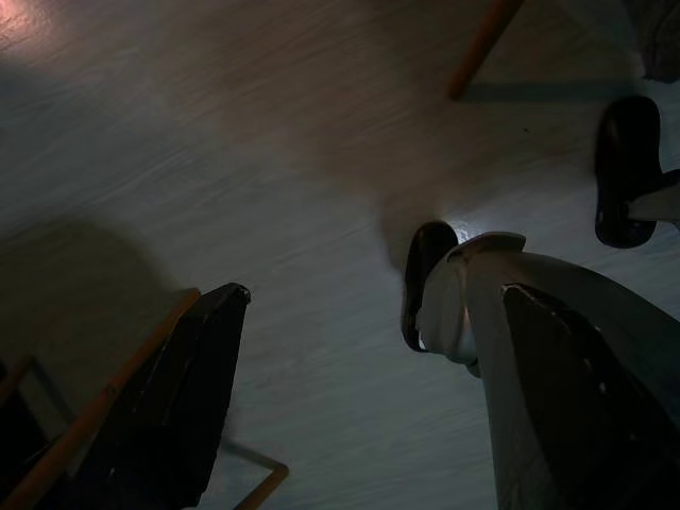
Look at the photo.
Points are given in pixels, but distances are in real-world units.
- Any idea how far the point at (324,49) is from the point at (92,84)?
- 33.1 centimetres
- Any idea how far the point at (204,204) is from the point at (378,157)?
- 26.2 centimetres
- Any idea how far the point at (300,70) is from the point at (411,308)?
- 36.1 centimetres
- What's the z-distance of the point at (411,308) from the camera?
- 61.7 centimetres
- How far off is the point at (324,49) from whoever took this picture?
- 56.9 centimetres
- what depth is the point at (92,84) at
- 60.6 centimetres
